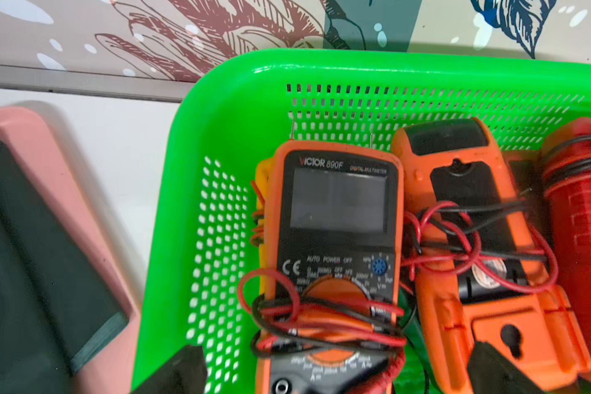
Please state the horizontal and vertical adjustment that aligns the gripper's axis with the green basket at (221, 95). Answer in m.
left: 0.074 m, then up: 0.061 m

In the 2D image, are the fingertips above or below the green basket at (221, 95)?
below

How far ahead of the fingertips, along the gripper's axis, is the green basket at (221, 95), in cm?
12.4 cm

